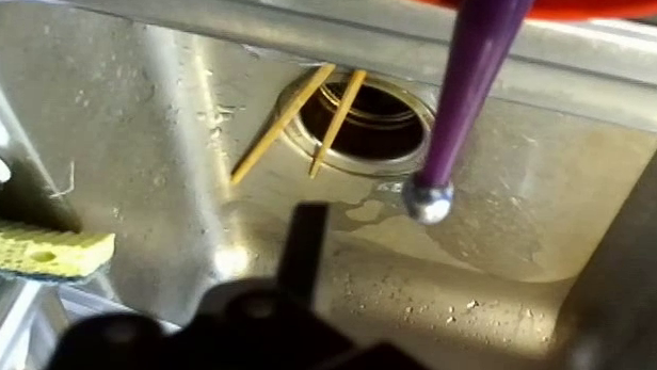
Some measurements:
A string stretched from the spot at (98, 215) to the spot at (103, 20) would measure 12 centimeters.
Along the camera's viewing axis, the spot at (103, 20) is 42 centimeters out.
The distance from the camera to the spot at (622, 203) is 52 centimeters.
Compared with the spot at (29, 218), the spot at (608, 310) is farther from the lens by 17 centimeters.
